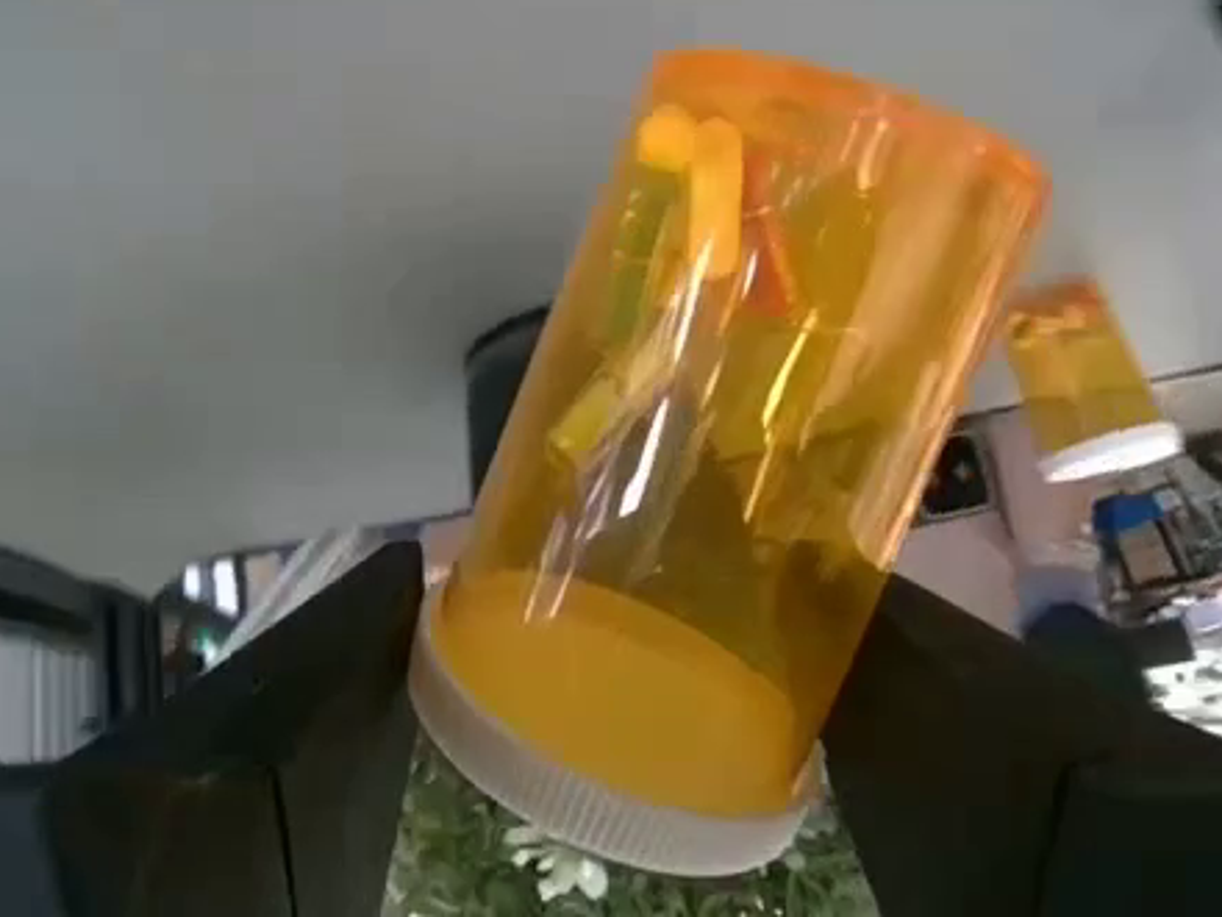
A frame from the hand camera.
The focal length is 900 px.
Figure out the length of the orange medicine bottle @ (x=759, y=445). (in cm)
6.7 centimetres.
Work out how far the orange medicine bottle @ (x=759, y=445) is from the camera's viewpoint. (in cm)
7.5 centimetres.
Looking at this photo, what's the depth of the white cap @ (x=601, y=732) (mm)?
75 millimetres.
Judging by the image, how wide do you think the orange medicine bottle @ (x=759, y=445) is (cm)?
3.6 centimetres.
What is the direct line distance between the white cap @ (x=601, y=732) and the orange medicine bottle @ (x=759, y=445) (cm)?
2.7 centimetres.
